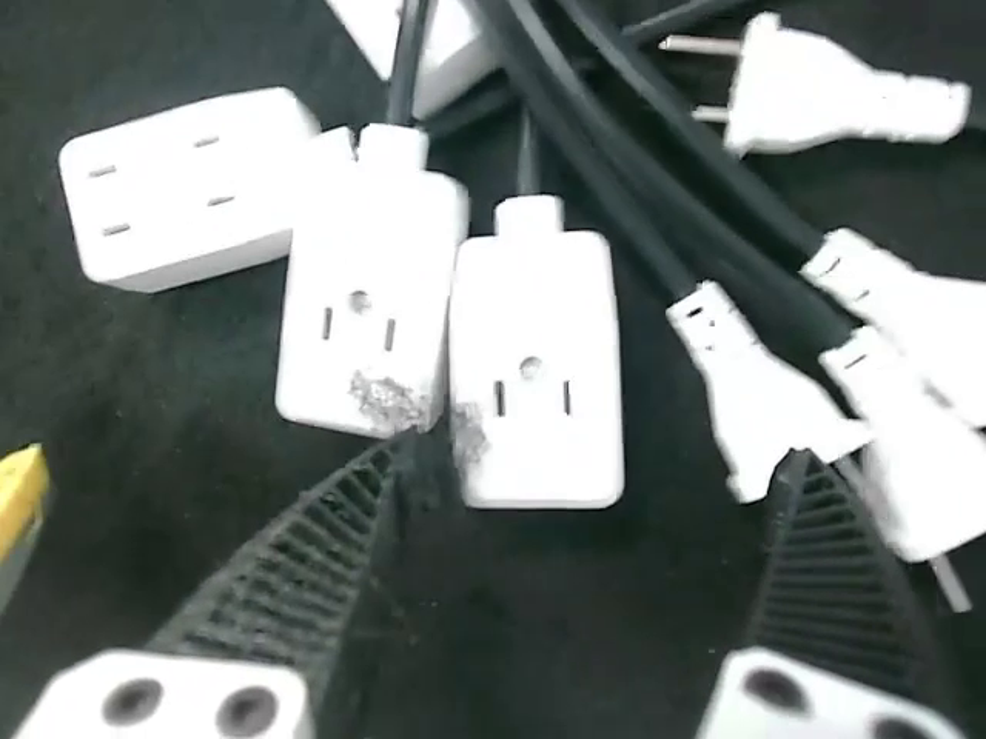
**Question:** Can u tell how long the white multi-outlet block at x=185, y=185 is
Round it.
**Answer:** about 5 cm

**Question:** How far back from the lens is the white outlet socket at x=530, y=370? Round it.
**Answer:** about 12 cm

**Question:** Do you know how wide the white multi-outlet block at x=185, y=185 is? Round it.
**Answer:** about 3 cm

